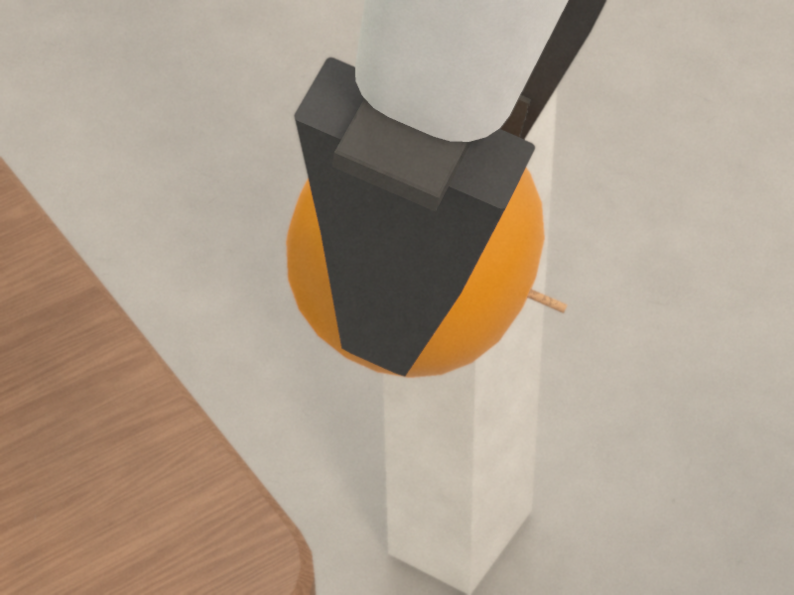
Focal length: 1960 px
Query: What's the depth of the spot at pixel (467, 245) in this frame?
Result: Approx. 40cm
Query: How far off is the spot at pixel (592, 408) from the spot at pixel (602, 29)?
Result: Approx. 48cm
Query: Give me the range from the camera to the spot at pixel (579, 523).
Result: Approx. 147cm
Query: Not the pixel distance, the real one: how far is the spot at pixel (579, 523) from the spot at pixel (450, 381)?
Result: Approx. 26cm
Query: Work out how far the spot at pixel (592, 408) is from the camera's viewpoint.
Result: Approx. 155cm
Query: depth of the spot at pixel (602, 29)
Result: Approx. 188cm
